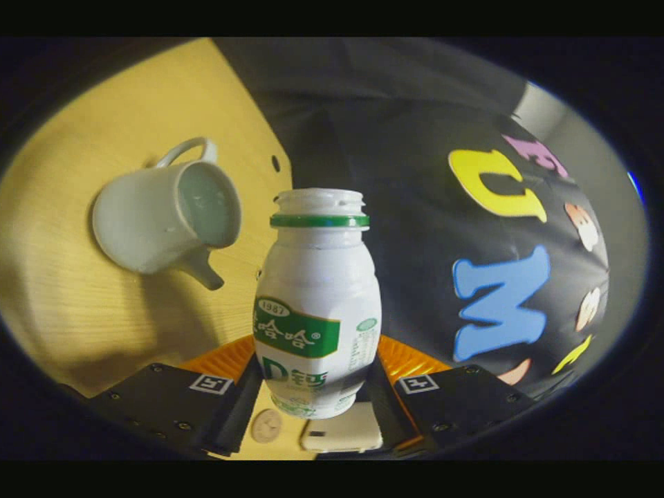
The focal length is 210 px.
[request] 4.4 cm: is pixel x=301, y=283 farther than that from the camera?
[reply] Yes.
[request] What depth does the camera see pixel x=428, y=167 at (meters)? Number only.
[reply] 0.528
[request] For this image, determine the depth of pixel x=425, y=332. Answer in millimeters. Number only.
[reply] 399
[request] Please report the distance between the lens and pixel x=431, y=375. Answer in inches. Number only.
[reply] 2.8
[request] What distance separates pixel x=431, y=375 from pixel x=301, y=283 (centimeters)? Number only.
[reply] 8.1
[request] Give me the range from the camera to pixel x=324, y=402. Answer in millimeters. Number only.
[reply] 89
